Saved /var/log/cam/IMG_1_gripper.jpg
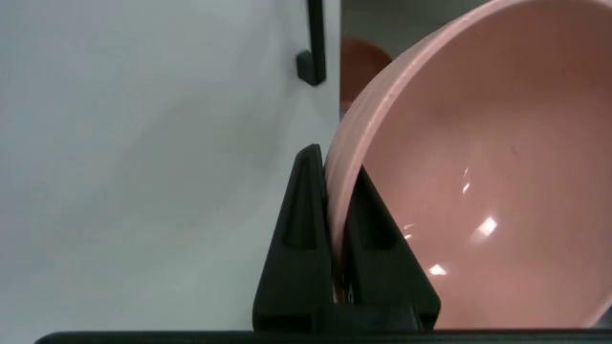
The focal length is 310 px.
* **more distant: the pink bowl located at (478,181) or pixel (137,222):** Pixel (137,222)
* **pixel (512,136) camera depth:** 17.0 cm
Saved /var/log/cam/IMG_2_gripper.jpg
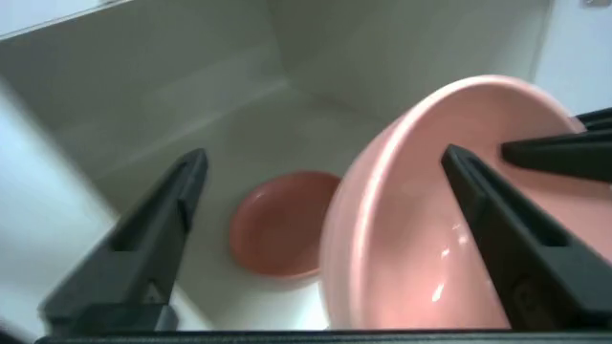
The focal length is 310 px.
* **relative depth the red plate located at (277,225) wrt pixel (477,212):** 28.8 cm
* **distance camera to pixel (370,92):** 52.5 cm
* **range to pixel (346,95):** 58.0 cm
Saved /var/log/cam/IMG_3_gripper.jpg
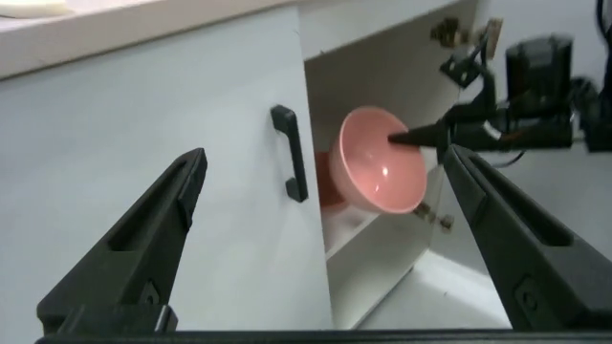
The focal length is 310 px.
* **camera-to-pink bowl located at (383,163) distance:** 49.5 cm
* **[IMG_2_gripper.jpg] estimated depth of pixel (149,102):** 59.6 cm
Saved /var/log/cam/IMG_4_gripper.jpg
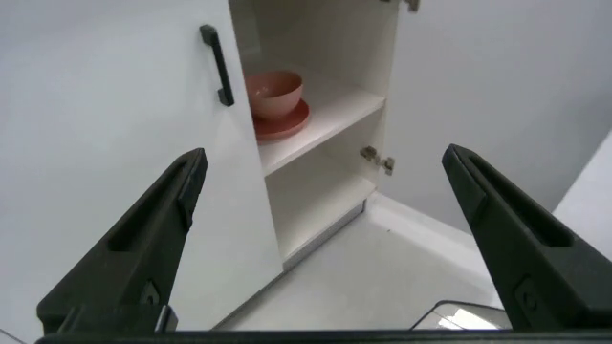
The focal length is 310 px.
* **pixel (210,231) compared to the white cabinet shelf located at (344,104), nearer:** Pixel (210,231)
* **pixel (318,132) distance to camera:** 67.1 cm
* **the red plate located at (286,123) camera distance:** 67.4 cm
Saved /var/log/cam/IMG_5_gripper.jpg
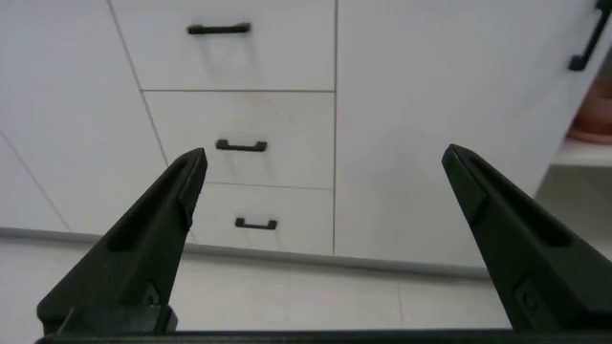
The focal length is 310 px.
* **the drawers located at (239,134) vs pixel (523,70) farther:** The drawers located at (239,134)
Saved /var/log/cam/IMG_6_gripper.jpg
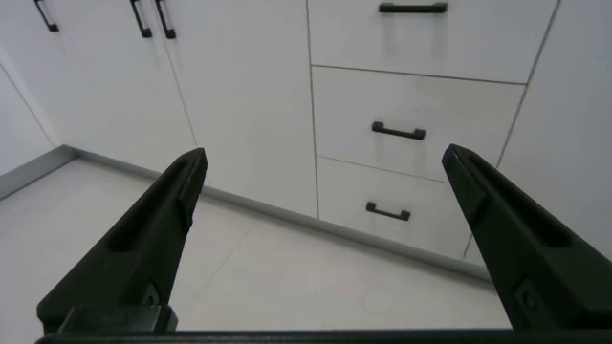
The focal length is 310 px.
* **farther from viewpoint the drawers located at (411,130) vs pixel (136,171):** Pixel (136,171)
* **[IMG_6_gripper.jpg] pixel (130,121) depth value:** 102.8 cm
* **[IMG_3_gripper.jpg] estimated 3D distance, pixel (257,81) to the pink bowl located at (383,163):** 29.4 cm
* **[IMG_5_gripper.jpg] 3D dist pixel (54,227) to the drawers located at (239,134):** 72.4 cm
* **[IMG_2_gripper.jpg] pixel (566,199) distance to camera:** 16.9 cm
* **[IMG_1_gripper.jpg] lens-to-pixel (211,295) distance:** 33.4 cm
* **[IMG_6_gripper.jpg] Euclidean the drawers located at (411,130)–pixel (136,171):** 109.3 cm
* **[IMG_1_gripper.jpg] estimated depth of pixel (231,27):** 17.3 cm
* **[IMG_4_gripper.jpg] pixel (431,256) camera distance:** 90.7 cm
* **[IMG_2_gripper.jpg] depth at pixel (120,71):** 54.0 cm
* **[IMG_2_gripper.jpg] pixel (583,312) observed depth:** 6.7 cm
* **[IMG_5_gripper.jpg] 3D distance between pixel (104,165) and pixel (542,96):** 90.5 cm
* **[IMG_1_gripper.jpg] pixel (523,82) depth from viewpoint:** 14.8 cm
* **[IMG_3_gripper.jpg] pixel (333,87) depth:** 79.6 cm
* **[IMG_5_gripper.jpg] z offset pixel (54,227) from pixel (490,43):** 46.2 cm
